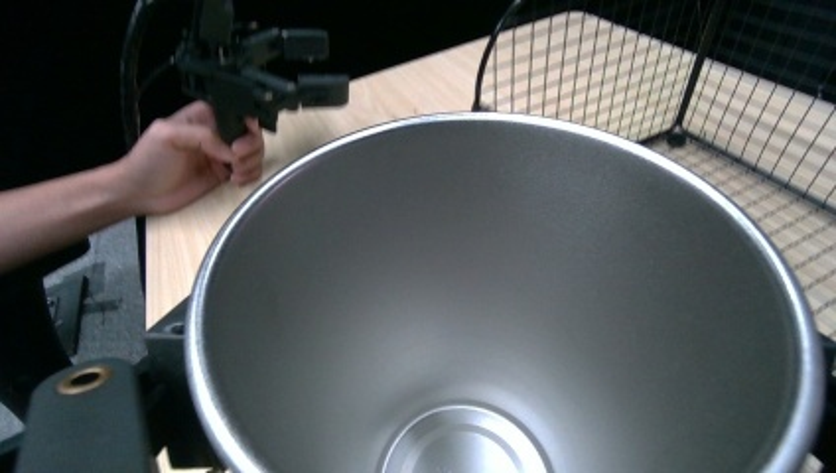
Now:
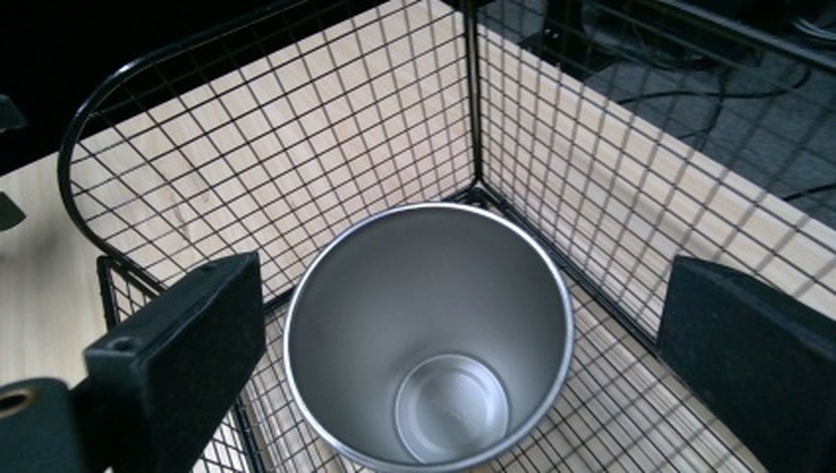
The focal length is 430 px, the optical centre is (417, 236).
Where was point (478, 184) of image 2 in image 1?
[675, 130]
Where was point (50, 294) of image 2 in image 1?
hidden
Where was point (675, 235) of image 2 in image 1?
out of view
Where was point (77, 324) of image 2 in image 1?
hidden
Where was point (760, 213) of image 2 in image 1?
out of view
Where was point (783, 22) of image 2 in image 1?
out of view
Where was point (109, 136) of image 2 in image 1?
hidden
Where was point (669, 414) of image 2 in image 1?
out of view
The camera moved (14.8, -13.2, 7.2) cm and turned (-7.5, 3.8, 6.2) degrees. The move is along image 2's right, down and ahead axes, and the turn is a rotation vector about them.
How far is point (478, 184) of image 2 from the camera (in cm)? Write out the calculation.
Match in image 1: (675, 130)
Lens distortion: small
Without the rotation = (675, 130) rotated by (7.5, -3.8, -6.2) degrees = (632, 47)
Disparity in x = 632 - 478 = 154 px
Pixels from centre = 632 - 417 = 215 px
Depth = (focal length * move right - pixels from centre * move ahead) / disparity = (430 * 14.8 - 215 * 7.2) / 154 = (6364 - 1548) / 154 = 4816 / 154 = 31.3 cm
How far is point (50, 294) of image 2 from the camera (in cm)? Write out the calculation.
Match in image 1: hidden, so can't triangulate
Estimated depth ≈ 30.9 cm
